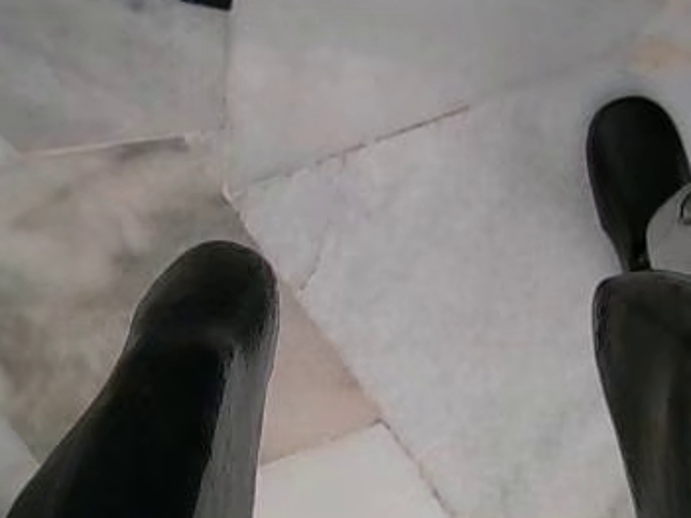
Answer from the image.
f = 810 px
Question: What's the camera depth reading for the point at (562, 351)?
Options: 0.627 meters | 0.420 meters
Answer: 0.627 meters

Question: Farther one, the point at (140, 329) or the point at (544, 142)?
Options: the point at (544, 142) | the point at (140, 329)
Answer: the point at (544, 142)

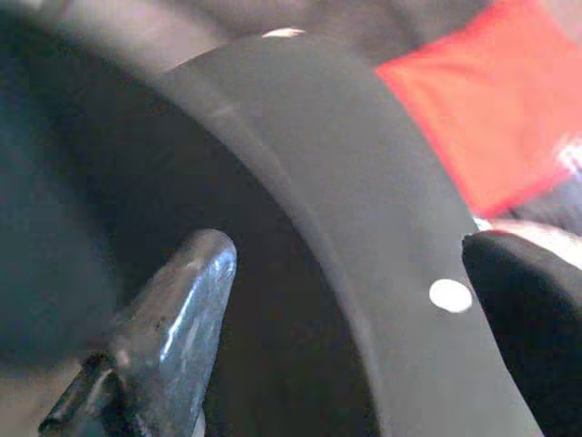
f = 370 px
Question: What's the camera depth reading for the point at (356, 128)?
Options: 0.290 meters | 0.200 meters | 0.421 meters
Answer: 0.290 meters

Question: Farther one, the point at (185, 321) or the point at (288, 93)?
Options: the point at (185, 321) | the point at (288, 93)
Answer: the point at (288, 93)

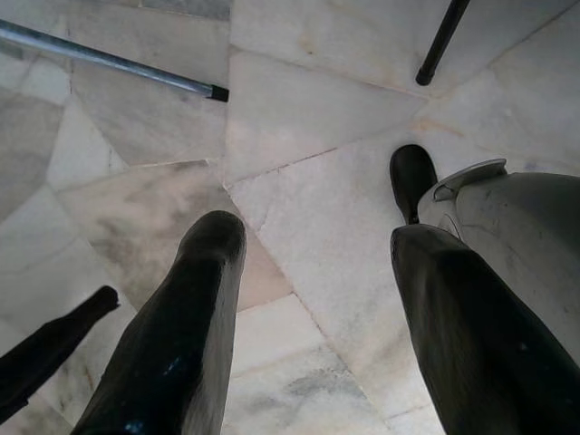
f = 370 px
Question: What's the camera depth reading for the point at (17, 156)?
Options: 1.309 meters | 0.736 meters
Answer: 0.736 meters

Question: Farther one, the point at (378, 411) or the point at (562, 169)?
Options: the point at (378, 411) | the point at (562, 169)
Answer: the point at (378, 411)

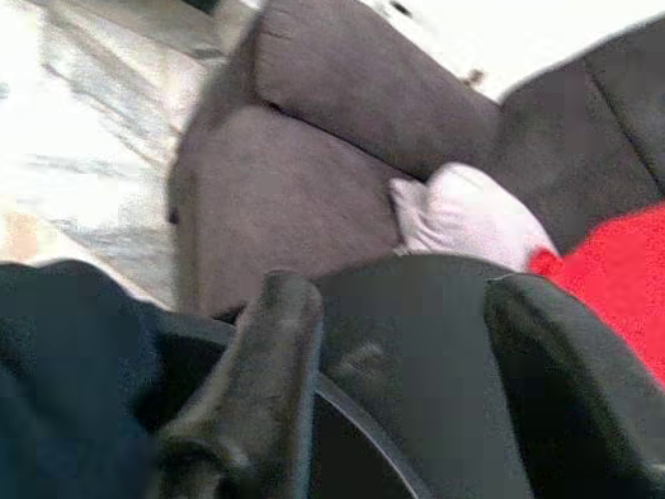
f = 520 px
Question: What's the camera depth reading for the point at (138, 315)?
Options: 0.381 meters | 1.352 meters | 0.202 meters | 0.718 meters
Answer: 0.202 meters

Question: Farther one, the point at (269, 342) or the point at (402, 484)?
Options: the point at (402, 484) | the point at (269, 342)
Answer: the point at (402, 484)

